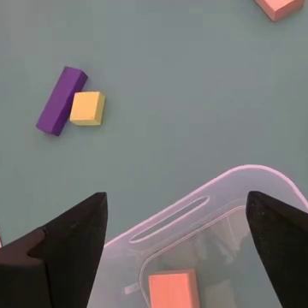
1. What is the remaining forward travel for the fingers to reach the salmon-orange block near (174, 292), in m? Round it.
0.05 metres from the fingertips.
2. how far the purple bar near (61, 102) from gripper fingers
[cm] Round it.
approx 23 centimetres
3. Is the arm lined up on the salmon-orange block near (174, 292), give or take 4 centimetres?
no
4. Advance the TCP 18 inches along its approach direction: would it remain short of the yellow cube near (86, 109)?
no
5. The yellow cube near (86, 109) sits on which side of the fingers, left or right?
For the yellow cube near (86, 109), it's left.
